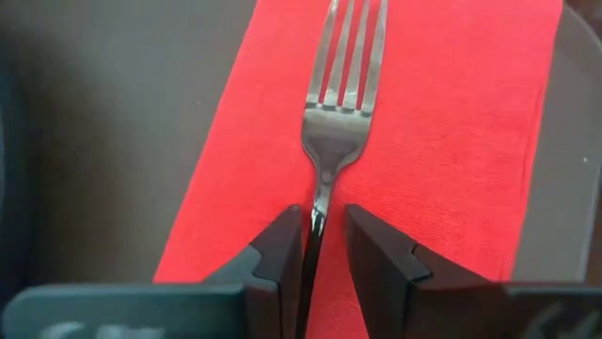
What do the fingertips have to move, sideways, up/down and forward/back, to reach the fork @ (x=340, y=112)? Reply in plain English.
4 mm to the right, 36 mm up and 18 mm forward, gripper frame.
